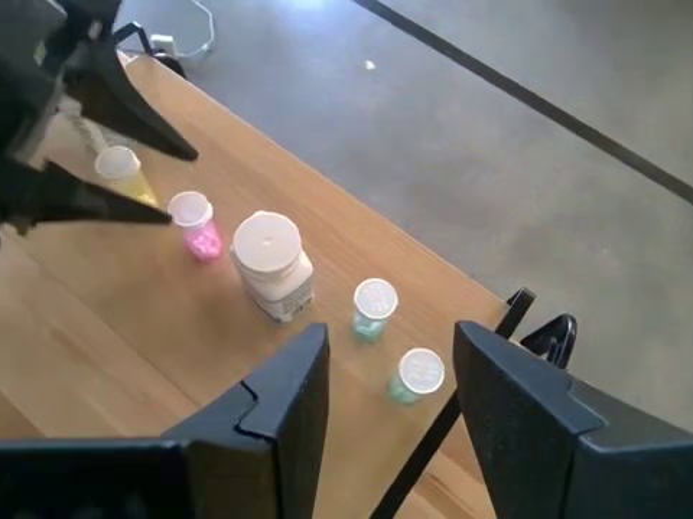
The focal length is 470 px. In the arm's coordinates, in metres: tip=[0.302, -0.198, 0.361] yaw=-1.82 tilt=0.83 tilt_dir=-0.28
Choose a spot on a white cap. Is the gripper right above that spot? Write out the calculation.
White cap: at (420, 362)
Where the gripper would land: (357, 441)
Offset right in the picture ≈ 0.034 m
Offset up in the picture ≈ 0.037 m
Picture right, in the arm's axes = (cos(yaw), sin(yaw)) = (cos(-1.82), sin(-1.82)) = (-0.247, -0.969)
Picture up, in the arm's axes = (-sin(yaw), cos(yaw)) = (0.969, -0.247)
Move = offset right × picture right + offset up × picture up = 0.034 × (-0.247, -0.969) + 0.037 × (0.969, -0.247) = (0.027, -0.042) m
New position = tip + move = (0.302, -0.198) + (0.027, -0.042) = (0.329, -0.240) m
Distance to move = √(0.027² + (-0.042)²) = 0.050 m
Lined up (within 0.02 m)? 0.050 ≥ 0.02, so no
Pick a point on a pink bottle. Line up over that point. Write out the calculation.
Pink bottle: at (189, 206)
Where the gripper would land: (357, 441)
Offset right in the picture ≈ -0.112 m
Offset up in the picture ≈ 0.136 m
Picture right, in the arm's axes = (cos(yaw), sin(yaw)) = (cos(-1.82), sin(-1.82)) = (-0.247, -0.969)
Picture up, in the arm's axes = (-sin(yaw), cos(yaw)) = (0.969, -0.247)
Move = offset right × picture right + offset up × picture up = -0.112 × (-0.247, -0.969) + 0.136 × (0.969, -0.247) = (0.159, 0.075) m
New position = tip + move = (0.302, -0.198) + (0.159, 0.075) = (0.461, -0.123) m
Distance to move = √(0.159² + 0.075²) = 0.176 m
Lined up before moving (within 0.02 m)? 0.176 ≥ 0.02, so no
